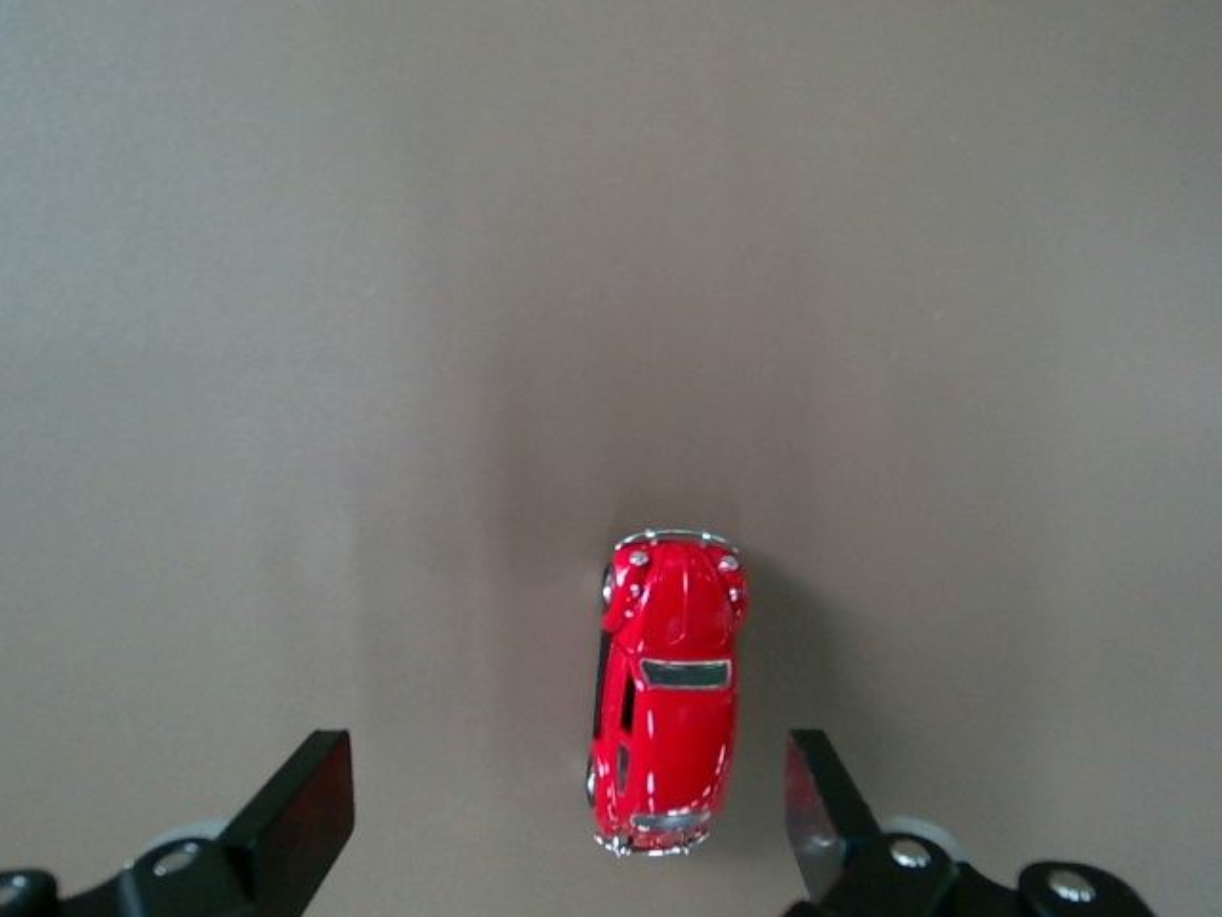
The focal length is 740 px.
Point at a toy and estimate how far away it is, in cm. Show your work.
Position in the image: (676, 581)
Edge pixels: (653, 854), (680, 530)
Size in pixels = √((680 - 653)² + (854 - 530)²) = 325 px
Real size ≈ 11.1 cm
Depth = focal length × real size / size in pixels = 740 × 11.1 / 325 = 25.3 cm
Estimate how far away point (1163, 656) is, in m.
0.312
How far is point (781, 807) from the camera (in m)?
0.283
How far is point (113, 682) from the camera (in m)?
0.229
